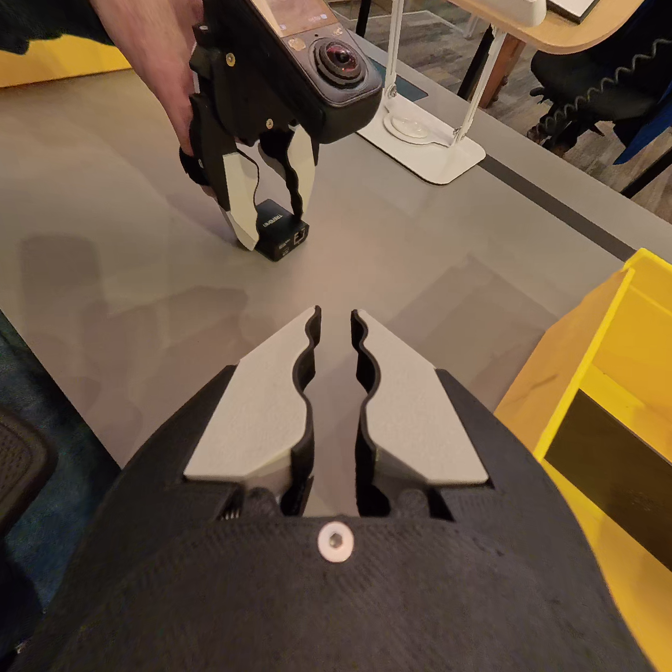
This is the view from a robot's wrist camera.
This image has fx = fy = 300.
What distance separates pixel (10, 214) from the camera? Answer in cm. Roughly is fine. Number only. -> 26
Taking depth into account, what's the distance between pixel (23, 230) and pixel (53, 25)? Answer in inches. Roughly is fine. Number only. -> 6
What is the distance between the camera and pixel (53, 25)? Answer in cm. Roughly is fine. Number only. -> 18
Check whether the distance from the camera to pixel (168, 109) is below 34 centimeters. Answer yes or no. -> yes
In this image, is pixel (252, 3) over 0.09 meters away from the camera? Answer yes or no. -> yes
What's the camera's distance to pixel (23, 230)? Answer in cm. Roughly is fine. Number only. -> 25
